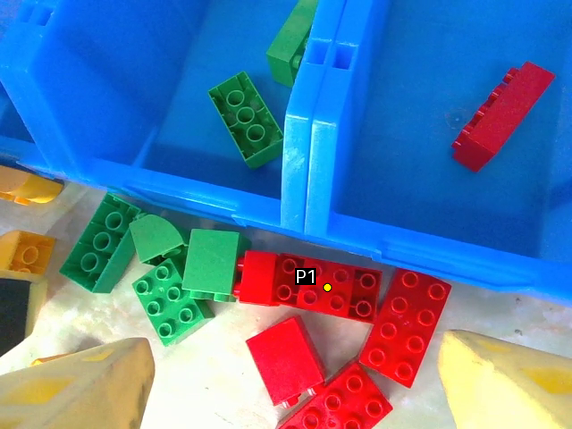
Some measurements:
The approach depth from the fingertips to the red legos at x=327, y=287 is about 11 centimeters.
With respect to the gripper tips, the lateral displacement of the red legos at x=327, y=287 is 2 centimeters to the right.
